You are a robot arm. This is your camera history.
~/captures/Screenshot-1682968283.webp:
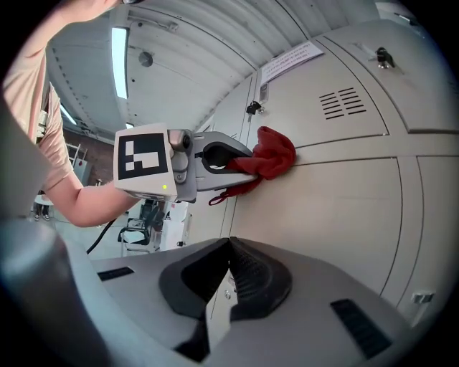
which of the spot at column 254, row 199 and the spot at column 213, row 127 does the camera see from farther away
the spot at column 213, row 127
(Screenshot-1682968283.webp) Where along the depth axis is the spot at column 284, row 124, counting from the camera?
7.1 inches
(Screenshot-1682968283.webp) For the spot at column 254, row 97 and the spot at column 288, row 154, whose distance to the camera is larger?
the spot at column 254, row 97
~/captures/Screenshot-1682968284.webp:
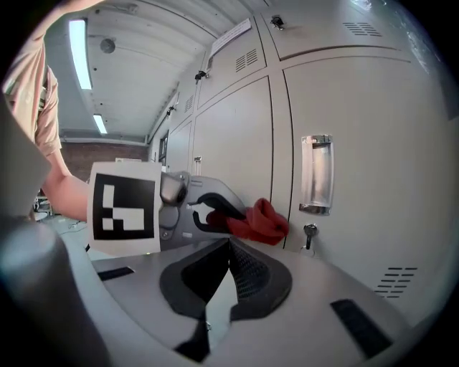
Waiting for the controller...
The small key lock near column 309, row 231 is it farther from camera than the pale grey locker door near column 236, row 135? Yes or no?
no
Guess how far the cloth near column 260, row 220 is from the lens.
5.4 inches
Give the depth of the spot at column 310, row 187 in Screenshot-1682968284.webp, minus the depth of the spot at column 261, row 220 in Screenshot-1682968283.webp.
-1.8 inches
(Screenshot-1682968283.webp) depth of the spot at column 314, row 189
4.7 inches
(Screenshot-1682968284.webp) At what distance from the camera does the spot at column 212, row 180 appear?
5.9 inches
